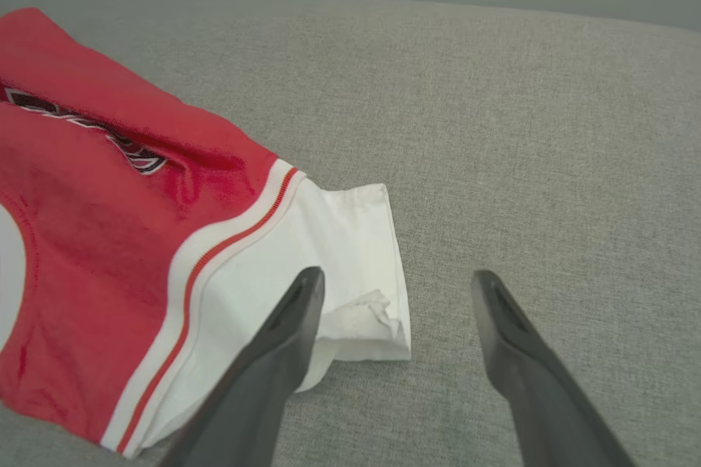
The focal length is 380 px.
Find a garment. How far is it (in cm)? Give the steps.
Position in the image: (108, 231)
Edges: (38, 416), (194, 108)
Size in the image = sqrt((194 - 38)**2 + (416 - 108)**2) = 345 px
Real size ~ 16.5 cm
Depth = focal length * real size / size in the image = 380 * 16.5 / 345 = 18.2 cm
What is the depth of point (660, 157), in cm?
22.3
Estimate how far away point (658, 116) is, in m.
0.241
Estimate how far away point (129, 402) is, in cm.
15.6
